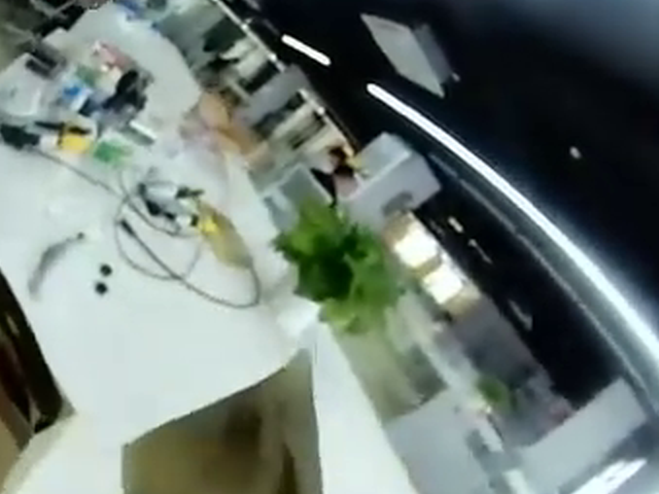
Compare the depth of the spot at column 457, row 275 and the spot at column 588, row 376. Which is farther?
The spot at column 457, row 275
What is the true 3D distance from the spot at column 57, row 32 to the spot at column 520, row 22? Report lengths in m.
2.67 m
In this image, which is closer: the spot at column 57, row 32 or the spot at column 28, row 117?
The spot at column 28, row 117
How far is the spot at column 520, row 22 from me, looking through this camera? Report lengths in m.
2.34 m
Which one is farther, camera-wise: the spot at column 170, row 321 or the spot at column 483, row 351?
The spot at column 483, row 351
